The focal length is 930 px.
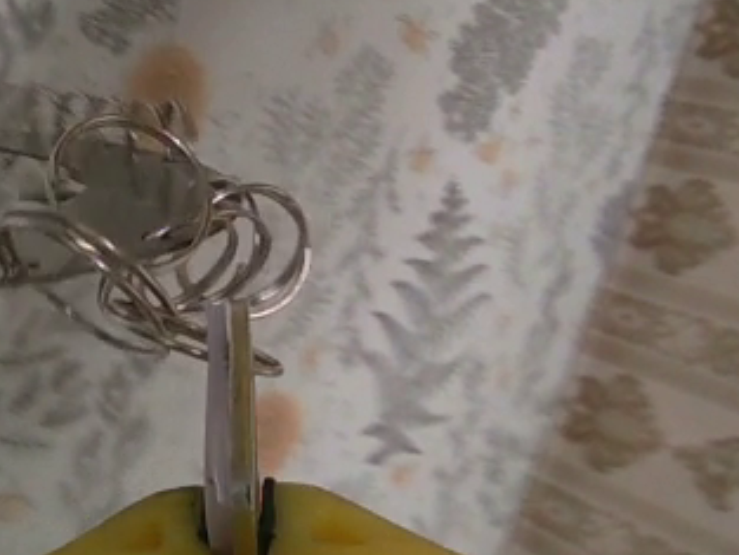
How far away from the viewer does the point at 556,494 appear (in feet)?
2.228

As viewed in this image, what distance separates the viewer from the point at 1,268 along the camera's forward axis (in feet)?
0.968

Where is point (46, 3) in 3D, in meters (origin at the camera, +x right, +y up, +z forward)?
(-0.105, 0.089, 0.284)

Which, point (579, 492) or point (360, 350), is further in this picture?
point (579, 492)

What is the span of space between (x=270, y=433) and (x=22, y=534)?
127 mm

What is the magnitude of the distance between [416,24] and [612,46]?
0.621ft

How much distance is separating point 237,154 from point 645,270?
0.392m

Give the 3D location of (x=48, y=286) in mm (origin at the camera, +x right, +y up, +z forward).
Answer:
(-113, -4, 315)

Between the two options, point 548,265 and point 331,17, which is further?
point 548,265

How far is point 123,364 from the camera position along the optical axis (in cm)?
35.5

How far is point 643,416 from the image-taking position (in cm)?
65.6

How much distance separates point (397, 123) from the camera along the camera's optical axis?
17.24 inches

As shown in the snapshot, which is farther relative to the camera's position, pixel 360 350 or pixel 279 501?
pixel 360 350

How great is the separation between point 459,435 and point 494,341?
0.059 m

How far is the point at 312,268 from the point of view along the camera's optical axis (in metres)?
0.423

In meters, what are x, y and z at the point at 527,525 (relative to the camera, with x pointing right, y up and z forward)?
(0.107, -0.171, 0.686)

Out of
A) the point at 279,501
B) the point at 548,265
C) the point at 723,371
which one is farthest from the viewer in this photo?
the point at 723,371

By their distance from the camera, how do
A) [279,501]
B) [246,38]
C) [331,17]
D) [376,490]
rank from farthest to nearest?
[376,490] → [331,17] → [246,38] → [279,501]

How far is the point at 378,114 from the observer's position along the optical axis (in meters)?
0.427

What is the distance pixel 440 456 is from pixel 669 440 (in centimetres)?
17.7

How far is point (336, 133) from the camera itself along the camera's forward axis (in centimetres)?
40.8

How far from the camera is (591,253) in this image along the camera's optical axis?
62.4cm

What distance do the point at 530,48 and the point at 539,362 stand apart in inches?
8.17
